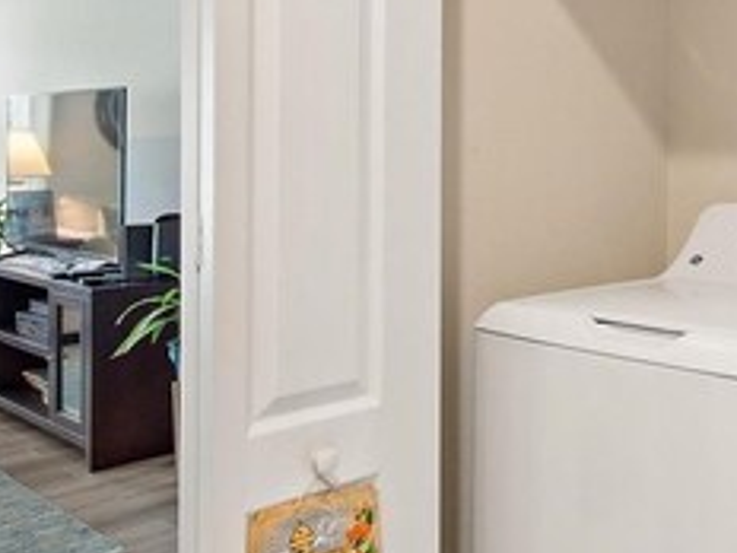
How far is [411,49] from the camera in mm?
1366

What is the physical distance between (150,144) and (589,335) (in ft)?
12.2

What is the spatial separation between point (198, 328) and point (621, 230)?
41.5 inches

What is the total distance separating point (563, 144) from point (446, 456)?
2.07 feet

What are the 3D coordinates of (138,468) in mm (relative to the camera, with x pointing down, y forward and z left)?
(715, 4157, 833)

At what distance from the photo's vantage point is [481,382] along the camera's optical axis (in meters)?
1.59

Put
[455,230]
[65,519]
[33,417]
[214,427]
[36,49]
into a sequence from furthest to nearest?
[36,49]
[33,417]
[65,519]
[455,230]
[214,427]

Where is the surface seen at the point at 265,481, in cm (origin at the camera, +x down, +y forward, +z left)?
(25, 131, 11)

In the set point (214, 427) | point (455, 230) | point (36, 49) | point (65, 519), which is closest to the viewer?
point (214, 427)

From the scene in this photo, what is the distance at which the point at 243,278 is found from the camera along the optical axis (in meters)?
1.25

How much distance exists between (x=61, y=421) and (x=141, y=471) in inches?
20.1

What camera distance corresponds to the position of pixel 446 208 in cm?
169

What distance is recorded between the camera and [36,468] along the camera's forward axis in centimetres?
416

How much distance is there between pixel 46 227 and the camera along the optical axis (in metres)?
5.39

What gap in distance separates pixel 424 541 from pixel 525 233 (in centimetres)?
61

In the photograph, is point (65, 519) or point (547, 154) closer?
point (547, 154)

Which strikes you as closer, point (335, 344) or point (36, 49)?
point (335, 344)

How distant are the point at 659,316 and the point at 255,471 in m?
0.59

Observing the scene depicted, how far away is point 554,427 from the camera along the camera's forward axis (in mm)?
1467

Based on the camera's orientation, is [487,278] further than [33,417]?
No

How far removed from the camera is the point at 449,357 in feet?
5.71

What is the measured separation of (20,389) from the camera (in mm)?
5060

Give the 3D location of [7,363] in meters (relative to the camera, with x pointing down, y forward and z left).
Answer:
(0.36, 5.05, 1.60)
